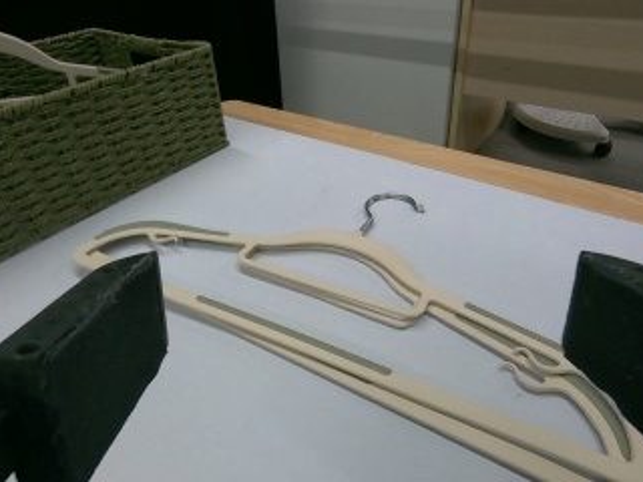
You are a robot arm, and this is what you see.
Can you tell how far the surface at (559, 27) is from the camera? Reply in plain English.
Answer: I'd say 121.0 cm.
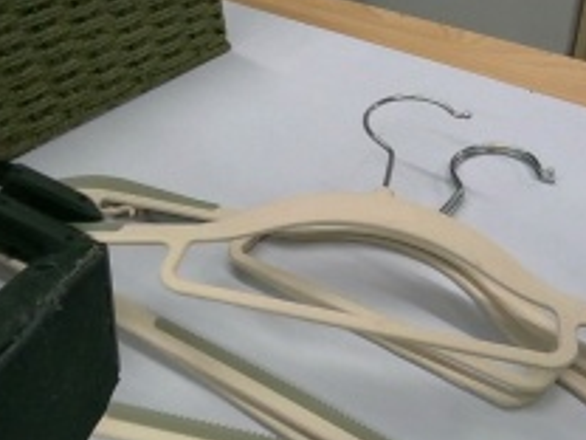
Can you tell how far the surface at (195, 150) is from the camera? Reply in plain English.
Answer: I'd say 38.0 cm.
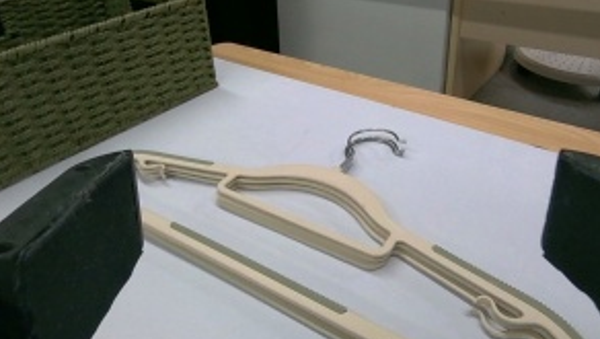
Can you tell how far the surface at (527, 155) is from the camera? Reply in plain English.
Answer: I'd say 39.9 cm.
